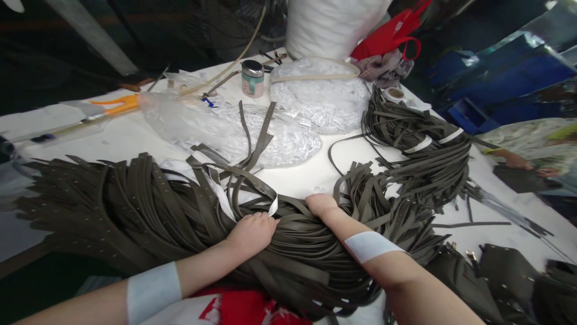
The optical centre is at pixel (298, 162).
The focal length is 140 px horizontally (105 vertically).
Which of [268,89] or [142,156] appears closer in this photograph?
[142,156]

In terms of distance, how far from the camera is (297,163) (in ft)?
1.839

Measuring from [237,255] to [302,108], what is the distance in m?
0.627

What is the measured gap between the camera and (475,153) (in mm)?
1021

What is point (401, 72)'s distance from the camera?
0.767m

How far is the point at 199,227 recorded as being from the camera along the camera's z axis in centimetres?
33.3

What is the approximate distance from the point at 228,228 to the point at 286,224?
0.133 meters

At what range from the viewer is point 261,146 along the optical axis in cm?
48.6

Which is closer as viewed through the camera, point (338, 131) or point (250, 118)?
point (250, 118)

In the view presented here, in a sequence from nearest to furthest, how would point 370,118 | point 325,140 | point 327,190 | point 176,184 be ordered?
point 176,184 < point 327,190 < point 325,140 < point 370,118

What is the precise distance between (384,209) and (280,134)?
1.630ft

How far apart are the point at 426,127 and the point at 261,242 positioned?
87.9 cm

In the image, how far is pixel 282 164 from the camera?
54.0cm

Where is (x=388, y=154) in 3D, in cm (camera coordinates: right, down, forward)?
(49.0, -5.4, 76.6)

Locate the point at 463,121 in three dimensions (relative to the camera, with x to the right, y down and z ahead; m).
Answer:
(1.996, -0.664, 1.710)

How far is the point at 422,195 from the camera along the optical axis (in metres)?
0.710

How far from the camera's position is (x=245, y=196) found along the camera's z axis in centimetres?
49.0

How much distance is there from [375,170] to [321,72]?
2.101 feet

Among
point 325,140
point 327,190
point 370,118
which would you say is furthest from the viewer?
point 370,118

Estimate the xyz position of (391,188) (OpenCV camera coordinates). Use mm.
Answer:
(454, 171, 688)

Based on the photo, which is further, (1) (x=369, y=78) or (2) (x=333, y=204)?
(1) (x=369, y=78)

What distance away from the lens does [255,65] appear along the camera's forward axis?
0.500 meters

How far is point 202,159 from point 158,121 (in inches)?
7.38
